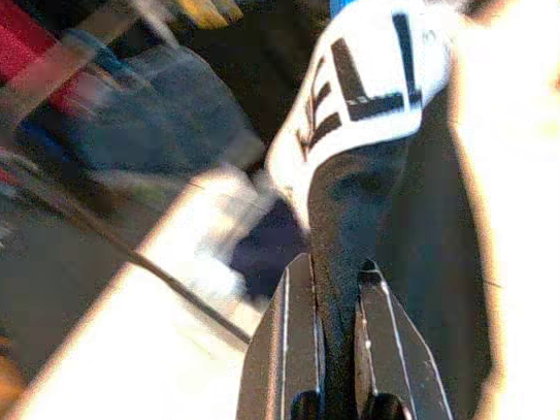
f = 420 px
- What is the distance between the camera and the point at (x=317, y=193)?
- It's 102 millimetres away.
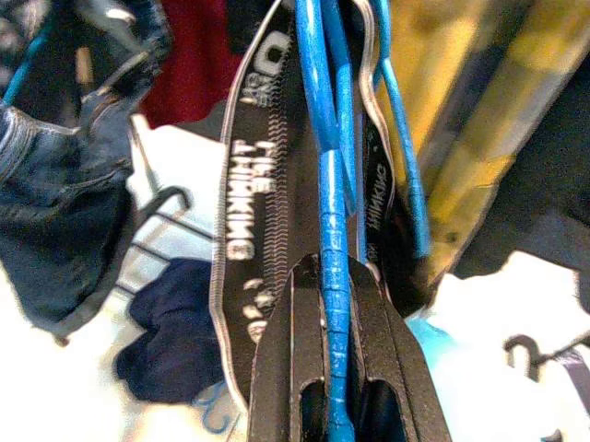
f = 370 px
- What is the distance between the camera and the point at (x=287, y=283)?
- It's 83 millimetres away.
